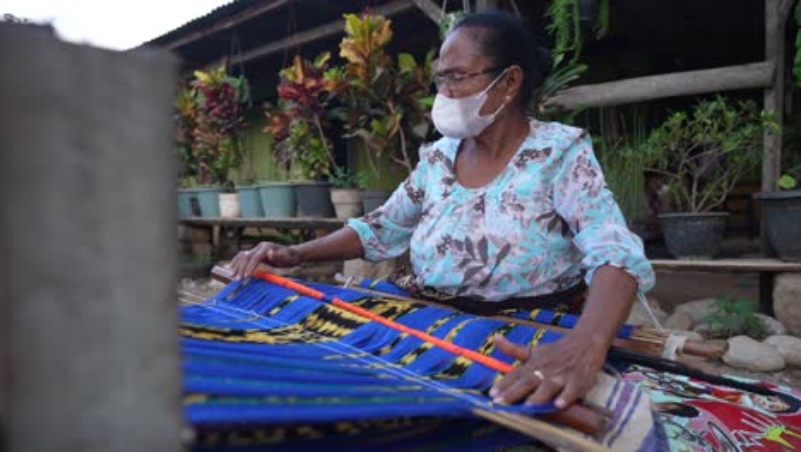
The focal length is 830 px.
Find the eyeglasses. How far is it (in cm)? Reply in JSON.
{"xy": [459, 77], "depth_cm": 185.8}
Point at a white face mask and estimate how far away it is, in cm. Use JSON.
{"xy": [462, 113], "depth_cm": 185.3}
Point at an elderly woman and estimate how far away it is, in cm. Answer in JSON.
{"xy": [502, 216], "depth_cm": 172.0}
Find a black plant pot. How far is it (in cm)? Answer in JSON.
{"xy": [694, 233], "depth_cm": 328.0}
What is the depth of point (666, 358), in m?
1.448
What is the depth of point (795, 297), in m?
2.996
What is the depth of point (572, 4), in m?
3.349
